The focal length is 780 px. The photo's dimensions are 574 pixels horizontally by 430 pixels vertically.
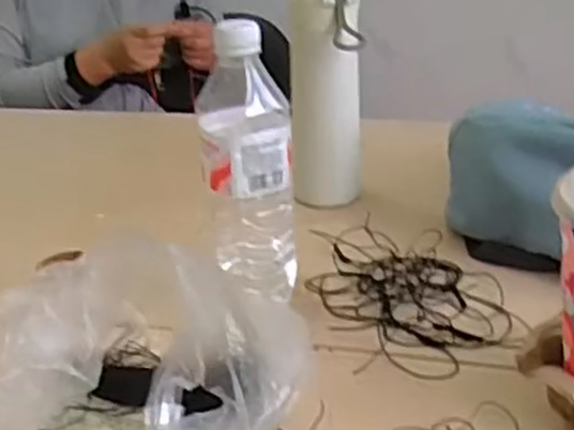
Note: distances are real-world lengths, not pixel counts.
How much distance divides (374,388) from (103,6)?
3.504ft

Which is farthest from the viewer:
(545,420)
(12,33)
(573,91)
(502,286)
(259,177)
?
(573,91)

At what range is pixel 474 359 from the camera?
56.0 centimetres

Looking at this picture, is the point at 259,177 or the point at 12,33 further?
the point at 12,33

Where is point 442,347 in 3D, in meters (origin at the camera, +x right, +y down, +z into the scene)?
(0.114, 0.097, 0.576)

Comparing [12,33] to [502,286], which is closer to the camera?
[502,286]

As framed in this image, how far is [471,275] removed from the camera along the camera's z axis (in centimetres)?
66.5

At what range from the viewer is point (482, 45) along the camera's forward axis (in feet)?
5.64

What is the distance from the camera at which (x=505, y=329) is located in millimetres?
590

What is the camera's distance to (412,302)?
617 millimetres

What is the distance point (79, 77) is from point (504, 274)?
2.871 feet

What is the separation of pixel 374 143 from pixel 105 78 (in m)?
0.46

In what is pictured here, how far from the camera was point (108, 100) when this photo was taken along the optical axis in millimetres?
1388

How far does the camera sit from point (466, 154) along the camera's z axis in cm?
68.8

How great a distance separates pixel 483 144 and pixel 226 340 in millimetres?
352

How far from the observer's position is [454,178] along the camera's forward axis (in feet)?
2.33

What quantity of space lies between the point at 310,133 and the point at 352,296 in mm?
210

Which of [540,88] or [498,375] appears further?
[540,88]

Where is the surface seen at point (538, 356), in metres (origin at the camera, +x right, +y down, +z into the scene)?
(0.162, 0.091, 0.505)

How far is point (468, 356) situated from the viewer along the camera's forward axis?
1.854 feet

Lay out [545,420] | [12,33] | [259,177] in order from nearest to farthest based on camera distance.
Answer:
1. [545,420]
2. [259,177]
3. [12,33]

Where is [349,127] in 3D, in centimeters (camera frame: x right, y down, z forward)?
(6.3, -8.8, 78.6)

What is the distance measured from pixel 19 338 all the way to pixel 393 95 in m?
1.49
